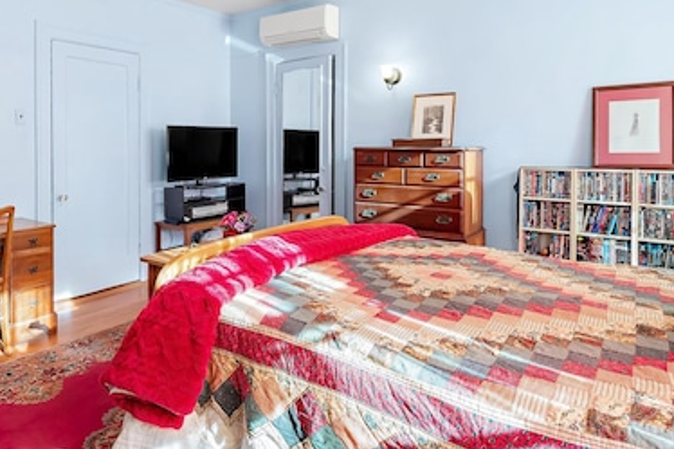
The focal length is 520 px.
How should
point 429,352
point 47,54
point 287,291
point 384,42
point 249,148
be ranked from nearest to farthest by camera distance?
point 429,352
point 287,291
point 47,54
point 384,42
point 249,148

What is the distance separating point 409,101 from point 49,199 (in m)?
3.12

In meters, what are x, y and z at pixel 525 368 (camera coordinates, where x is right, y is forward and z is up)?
(0.45, 1.35, -0.34)

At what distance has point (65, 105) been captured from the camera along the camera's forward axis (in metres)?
4.07

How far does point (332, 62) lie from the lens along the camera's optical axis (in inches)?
192

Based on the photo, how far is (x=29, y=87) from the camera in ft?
12.4

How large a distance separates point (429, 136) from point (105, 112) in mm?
2817

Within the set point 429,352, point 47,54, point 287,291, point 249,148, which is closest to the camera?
point 429,352

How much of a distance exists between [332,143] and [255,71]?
4.09 feet

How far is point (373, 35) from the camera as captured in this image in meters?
4.61

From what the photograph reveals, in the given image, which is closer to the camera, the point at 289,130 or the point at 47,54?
the point at 47,54

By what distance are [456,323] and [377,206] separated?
257 centimetres

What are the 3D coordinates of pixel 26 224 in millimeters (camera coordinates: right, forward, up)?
(-2215, 3506, 1)

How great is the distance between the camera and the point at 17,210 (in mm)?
3812

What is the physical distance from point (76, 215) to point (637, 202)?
419cm

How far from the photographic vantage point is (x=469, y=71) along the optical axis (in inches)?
167

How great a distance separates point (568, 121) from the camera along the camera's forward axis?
3.93 meters

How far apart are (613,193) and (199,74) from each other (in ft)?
12.6

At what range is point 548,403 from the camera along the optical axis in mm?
1218

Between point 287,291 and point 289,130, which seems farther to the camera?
point 289,130

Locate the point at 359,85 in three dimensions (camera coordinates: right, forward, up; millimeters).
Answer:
(190, 4751, 1281)

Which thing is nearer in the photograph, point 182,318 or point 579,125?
point 182,318

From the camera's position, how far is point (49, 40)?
387 cm
